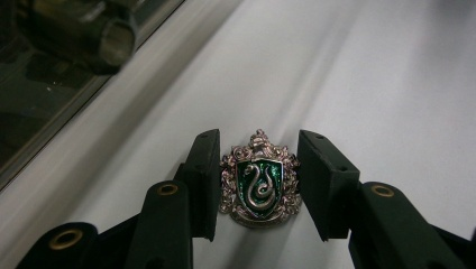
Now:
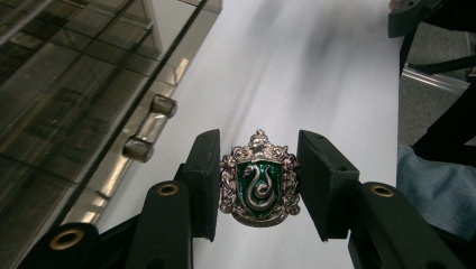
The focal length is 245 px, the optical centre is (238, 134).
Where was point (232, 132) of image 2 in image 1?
[302, 100]
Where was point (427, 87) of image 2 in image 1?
out of view
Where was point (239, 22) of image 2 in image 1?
out of view
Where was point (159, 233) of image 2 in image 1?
on the gripper
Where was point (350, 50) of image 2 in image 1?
out of view
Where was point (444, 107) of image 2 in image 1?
out of view
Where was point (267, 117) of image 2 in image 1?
[360, 81]
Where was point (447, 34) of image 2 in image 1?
out of view
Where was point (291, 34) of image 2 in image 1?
out of view
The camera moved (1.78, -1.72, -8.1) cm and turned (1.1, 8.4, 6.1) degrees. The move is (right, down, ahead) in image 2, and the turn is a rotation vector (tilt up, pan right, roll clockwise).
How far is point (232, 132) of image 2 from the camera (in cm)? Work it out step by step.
Match in image 1: (302, 100)
Lens distortion: small
Corrected for the turn = (302, 100) rotated by (-1.1, -8.4, -6.1) degrees = (261, 101)
Shift in y = 101 - 132 = -31 px
Pixels from centre = 101 - 134 = -33 px
Depth = (focal length * move down - pixels from centre * move ahead) / shift = (245 * (-1.72) - (-33) * (-8.1)) / (-31) = (-421.4 - 267.3) / (-31) = -688.7 / (-31) = 22.2 cm
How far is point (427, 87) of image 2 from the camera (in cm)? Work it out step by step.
Match in image 1: out of view, so can't triangulate
Depth by eye ~ 125.7 cm
